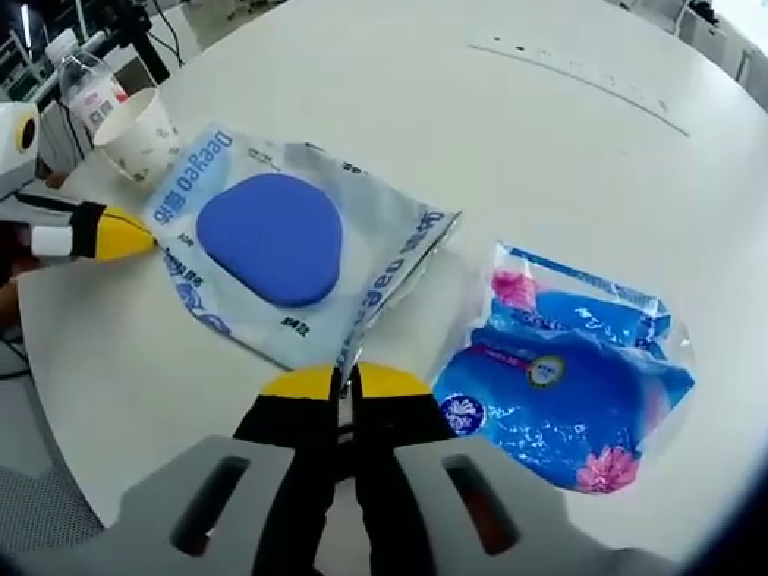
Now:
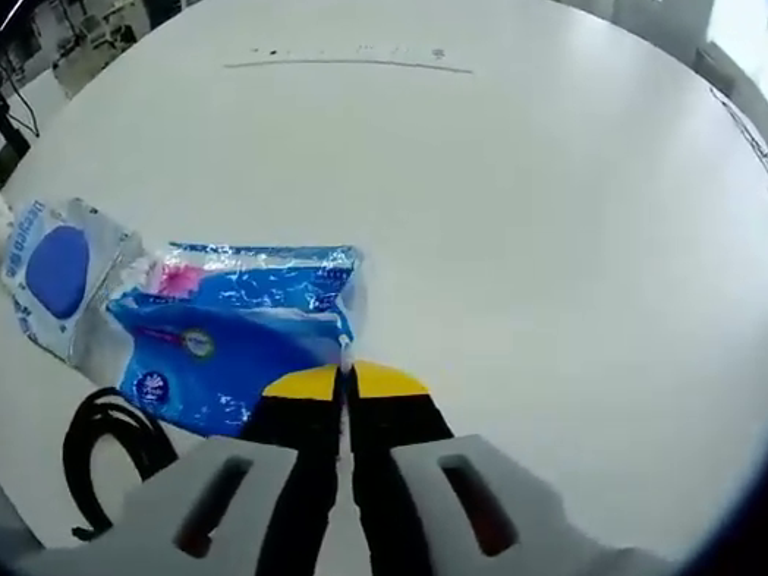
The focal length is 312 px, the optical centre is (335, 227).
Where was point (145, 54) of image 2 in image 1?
[304, 0]
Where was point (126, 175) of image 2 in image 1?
[303, 122]
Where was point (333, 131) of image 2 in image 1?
[588, 150]
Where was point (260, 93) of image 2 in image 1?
[486, 72]
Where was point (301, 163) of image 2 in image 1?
[564, 179]
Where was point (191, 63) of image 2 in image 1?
[374, 17]
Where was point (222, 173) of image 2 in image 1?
[464, 160]
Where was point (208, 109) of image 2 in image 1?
[421, 71]
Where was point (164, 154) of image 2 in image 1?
[365, 110]
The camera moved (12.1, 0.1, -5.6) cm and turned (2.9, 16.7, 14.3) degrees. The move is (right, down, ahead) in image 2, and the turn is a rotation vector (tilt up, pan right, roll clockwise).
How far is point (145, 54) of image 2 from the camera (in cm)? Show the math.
Same point in image 1: (304, 0)
Lens distortion: too large to triangulate
Depth ≈ 56.6 cm
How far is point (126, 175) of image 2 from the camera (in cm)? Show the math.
Same point in image 1: (303, 122)
Lens distortion: too large to triangulate
Depth ≈ 29.8 cm
